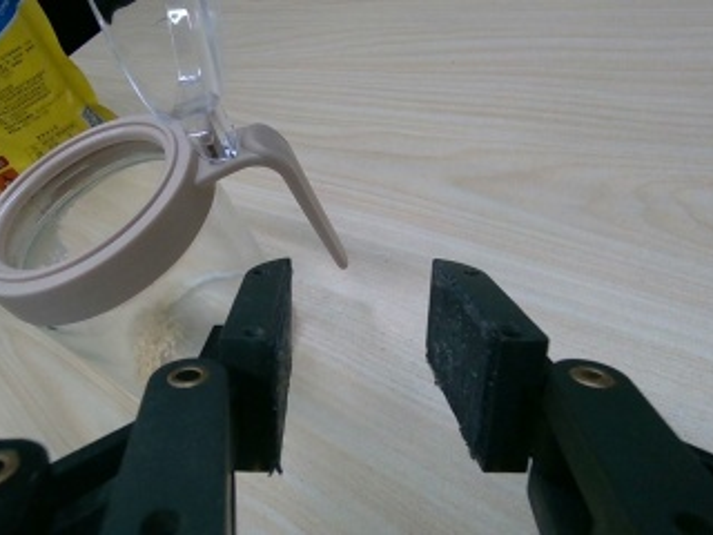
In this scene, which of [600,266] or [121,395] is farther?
[121,395]

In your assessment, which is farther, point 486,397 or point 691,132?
point 691,132

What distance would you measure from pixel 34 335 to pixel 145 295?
16.5cm

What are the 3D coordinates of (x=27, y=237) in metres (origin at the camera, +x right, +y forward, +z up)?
(-0.114, 0.159, 0.010)

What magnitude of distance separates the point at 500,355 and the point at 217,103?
99mm

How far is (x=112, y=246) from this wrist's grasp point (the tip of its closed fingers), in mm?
68

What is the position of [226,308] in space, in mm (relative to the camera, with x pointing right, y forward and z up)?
(-45, 164, -14)

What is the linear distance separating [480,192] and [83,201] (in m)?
0.17

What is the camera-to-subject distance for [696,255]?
18.4cm

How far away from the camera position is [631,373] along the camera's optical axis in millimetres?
164

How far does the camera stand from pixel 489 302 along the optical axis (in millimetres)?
86

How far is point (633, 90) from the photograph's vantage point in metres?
0.24

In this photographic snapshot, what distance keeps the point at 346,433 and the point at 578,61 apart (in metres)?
0.23

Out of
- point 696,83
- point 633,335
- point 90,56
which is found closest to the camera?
point 633,335

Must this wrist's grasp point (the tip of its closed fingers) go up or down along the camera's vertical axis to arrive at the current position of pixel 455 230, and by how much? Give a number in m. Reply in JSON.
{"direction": "up", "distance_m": 0.023}

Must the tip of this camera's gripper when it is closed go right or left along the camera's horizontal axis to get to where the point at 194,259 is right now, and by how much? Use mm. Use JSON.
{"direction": "left", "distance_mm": 50}

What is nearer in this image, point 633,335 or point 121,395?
point 633,335

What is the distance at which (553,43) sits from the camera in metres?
0.28

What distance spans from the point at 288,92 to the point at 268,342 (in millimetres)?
294

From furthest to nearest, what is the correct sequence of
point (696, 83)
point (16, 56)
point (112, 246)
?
point (16, 56) > point (696, 83) > point (112, 246)

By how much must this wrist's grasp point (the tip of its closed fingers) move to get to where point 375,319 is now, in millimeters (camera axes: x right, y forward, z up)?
(7, 89, -15)

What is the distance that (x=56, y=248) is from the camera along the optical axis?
166mm

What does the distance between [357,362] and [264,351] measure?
122mm

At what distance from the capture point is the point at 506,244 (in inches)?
8.19

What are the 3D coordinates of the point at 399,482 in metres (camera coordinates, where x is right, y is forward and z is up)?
(0.014, 0.161, -0.071)

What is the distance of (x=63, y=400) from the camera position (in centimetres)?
21.8

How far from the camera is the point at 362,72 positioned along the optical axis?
1.057ft
